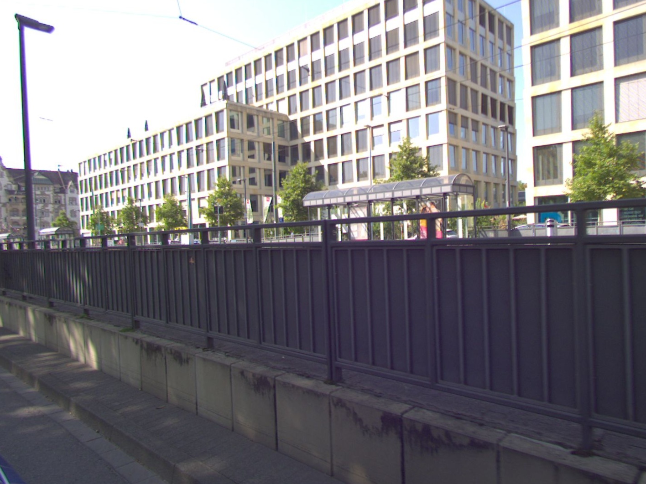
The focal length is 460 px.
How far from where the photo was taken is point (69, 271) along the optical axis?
240 inches

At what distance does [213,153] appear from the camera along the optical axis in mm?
64700

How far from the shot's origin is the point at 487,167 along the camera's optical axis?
58.5 meters

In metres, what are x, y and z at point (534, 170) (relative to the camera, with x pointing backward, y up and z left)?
(-33.53, 5.27, -16.17)

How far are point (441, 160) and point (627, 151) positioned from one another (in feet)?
93.4

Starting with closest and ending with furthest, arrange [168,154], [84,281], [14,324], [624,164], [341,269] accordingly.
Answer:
[84,281]
[14,324]
[341,269]
[624,164]
[168,154]

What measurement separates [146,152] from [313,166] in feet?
106

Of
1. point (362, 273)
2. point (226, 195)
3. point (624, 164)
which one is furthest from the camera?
point (226, 195)

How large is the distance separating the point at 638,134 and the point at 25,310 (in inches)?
1344

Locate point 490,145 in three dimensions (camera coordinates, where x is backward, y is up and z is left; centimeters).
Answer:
(-5866, 1245, -2225)

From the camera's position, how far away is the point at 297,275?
17979 mm

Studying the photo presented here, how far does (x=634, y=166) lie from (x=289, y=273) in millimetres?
20546

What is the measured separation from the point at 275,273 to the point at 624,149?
65.2 feet

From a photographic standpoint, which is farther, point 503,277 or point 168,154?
point 168,154

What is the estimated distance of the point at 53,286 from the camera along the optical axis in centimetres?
672

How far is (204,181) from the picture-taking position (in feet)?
219

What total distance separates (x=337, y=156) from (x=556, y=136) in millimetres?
34270

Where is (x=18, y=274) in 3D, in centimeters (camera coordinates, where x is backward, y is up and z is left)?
(-790, -51, 499)

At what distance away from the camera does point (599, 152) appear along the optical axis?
81.1 feet

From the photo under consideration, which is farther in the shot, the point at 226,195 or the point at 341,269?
the point at 226,195

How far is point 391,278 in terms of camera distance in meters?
14.7

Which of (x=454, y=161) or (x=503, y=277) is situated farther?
(x=454, y=161)

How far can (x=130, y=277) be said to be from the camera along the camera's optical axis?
4.69m
